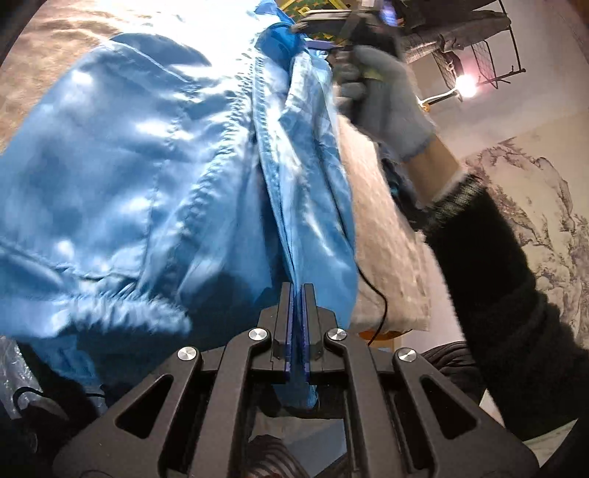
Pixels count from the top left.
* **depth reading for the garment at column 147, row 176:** 0.120m
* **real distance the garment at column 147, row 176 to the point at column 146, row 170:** 0.004m
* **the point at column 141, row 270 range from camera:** 0.099m
